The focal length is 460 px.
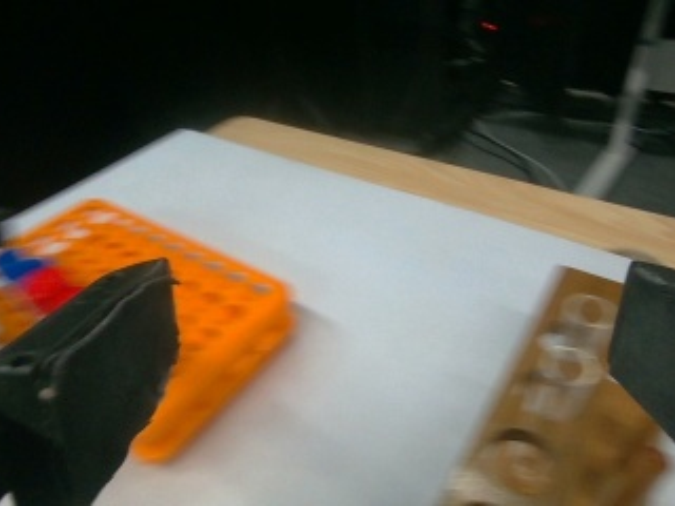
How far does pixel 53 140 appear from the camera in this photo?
1045 mm

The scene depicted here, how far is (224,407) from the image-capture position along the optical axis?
285 mm

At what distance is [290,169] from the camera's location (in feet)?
1.661

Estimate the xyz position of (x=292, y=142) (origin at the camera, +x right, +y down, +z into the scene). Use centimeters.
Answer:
(-5.9, -14.4, 59.9)

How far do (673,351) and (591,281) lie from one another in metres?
0.152

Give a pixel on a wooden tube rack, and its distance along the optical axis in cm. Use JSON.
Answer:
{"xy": [553, 426], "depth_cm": 16.2}

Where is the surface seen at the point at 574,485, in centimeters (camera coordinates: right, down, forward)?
(7.8, 7.7, 14.9)

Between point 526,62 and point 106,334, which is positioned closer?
point 106,334

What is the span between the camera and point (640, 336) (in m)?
0.080

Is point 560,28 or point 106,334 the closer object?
point 106,334

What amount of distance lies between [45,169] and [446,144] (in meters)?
1.284

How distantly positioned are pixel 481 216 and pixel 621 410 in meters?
0.252

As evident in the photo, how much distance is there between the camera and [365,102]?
62.83 inches

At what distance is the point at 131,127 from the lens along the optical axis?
1217 millimetres

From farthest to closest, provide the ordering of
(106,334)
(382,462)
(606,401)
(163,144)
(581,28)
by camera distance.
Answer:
(581,28), (163,144), (382,462), (606,401), (106,334)

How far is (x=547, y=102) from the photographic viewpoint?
159.3cm

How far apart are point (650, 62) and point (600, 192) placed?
404 millimetres

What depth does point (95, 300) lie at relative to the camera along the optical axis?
0.224ft
